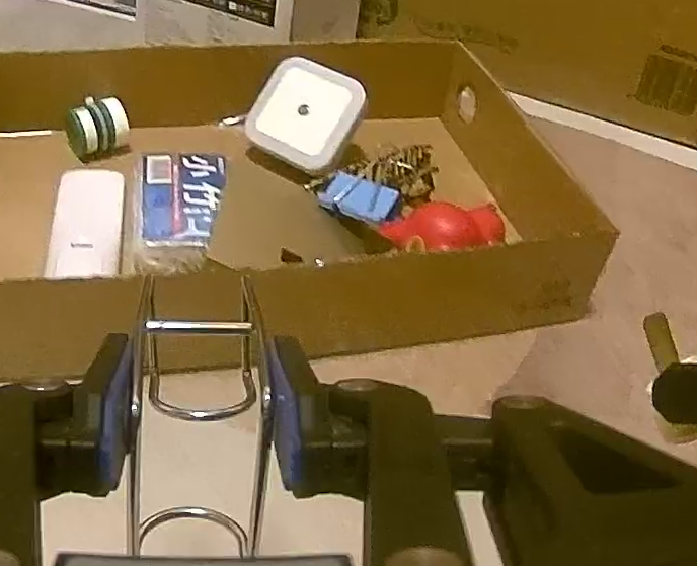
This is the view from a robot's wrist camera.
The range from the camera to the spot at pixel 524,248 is 359 mm.
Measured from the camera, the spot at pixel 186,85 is 473 mm away.
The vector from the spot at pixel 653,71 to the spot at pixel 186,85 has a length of 372 mm.
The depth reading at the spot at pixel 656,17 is 534 mm.
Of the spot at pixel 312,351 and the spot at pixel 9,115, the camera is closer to the spot at pixel 312,351.
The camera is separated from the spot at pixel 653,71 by 564 mm.
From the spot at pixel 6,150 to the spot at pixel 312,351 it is 244 mm.
